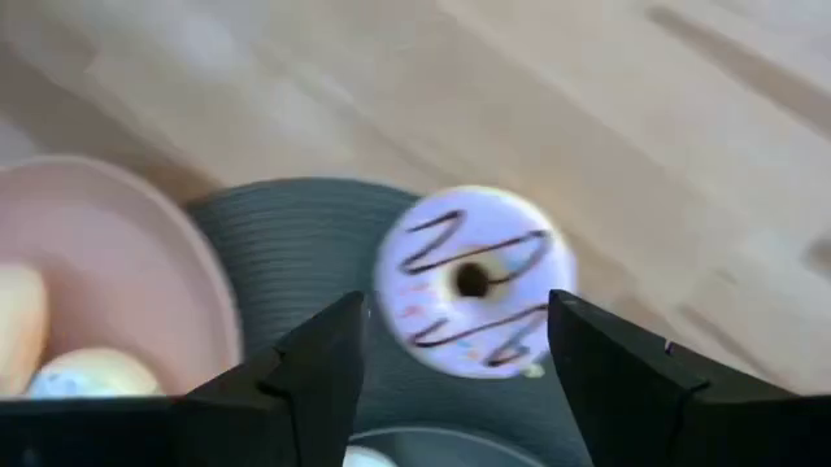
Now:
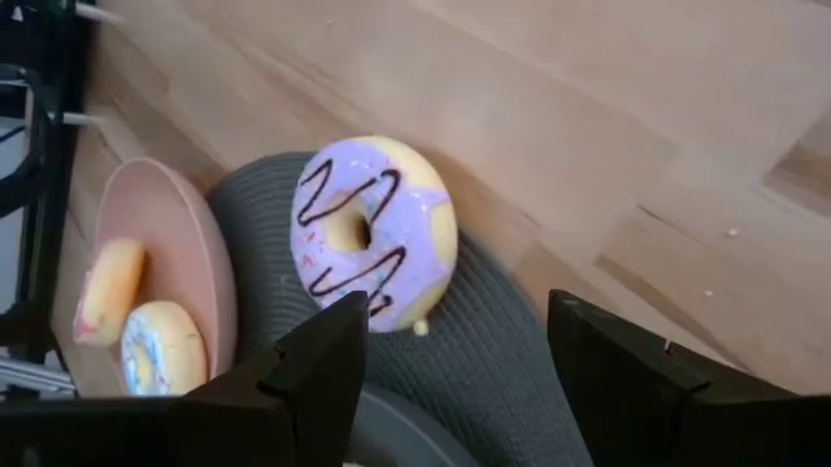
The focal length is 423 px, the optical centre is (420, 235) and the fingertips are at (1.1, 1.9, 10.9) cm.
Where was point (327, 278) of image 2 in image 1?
[441, 329]
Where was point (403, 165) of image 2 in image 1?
[545, 226]
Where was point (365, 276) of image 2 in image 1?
[495, 328]
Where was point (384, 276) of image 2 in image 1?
[522, 329]
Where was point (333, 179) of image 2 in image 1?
[463, 231]
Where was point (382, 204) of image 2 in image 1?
[530, 262]
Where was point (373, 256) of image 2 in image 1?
[511, 310]
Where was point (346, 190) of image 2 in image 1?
[480, 243]
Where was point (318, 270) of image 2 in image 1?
[427, 321]
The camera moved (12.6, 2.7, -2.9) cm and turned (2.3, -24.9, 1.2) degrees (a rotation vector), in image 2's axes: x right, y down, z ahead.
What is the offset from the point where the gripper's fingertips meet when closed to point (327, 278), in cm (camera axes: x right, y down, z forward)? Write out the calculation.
In image 1: (441, 329)
Lens distortion: small
With the camera's turn undone = (441, 329) rotated by (-2.3, 24.9, -1.2) degrees = (646, 358)
Parallax in x = 646 - 327 = 319 px
Pixels from centre = 646 - 420 = 226 px
Depth = (focal length · move right - pixels from centre · move ahead) / parallax = (423 · 12.6 - 226 · (-2.9)) / 319 = (5329.8 - (-655.4)) / 319 = 5985.2 / 319 = 18.8 cm
Right of the camera = (x - centre x) · depth / focal length = (327 - 420) · 18.8 / 423 = -4.1 cm
Down from the camera = (y - centre y) · depth / focal length = (278 - 235) · 18.8 / 423 = 1.9 cm
Offset = (right, down, depth) - fingertips = (-4.1, 1.9, 18.8) - (1.1, 1.9, 10.9) = (-5.2, 0.0, 7.9) cm
Is that point where the fingertips would close? no
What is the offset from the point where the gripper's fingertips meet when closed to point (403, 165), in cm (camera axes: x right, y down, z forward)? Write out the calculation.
In image 1: (545, 226)
Lens distortion: small
With the camera's turn undone = (545, 226) rotated by (-2.3, 24.9, -1.2) degrees = (792, 237)
Parallax in x = 792 - 403 = 389 px
Pixels from centre = 792 - 420 = 372 px
Depth = (focal length · move right - pixels from centre · move ahead) / parallax = (423 · 12.6 - 372 · (-2.9)) / 389 = (5329.8 - (-1078.8)) / 389 = 6408.6 / 389 = 16.5 cm
Right of the camera = (x - centre x) · depth / focal length = (403 - 420) · 16.5 / 423 = -0.7 cm
Down from the camera = (y - centre y) · depth / focal length = (165 - 235) · 16.5 / 423 = -2.7 cm
Offset = (right, down, depth) - fingertips = (-0.7, -2.7, 16.5) - (1.1, 1.9, 10.9) = (-1.8, -4.6, 5.6) cm
Is that point where the fingertips would close? no
